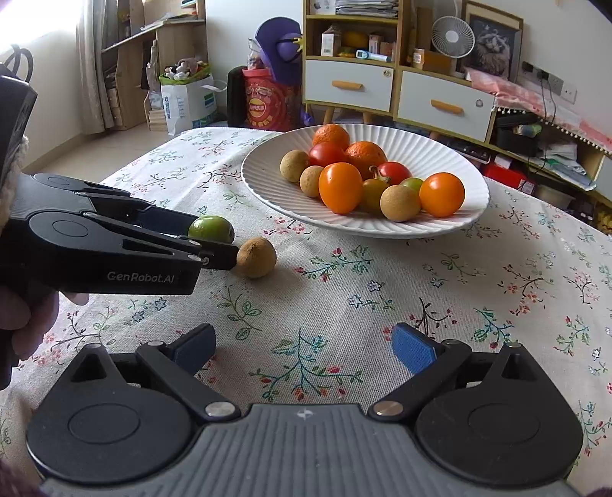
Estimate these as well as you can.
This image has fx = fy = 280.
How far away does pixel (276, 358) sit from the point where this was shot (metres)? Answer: approximately 0.145 metres
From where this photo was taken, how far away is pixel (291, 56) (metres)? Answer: approximately 1.011 metres
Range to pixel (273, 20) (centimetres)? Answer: approximately 93.4 centimetres
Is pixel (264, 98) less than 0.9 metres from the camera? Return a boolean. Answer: false
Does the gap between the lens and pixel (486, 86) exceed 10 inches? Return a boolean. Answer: true
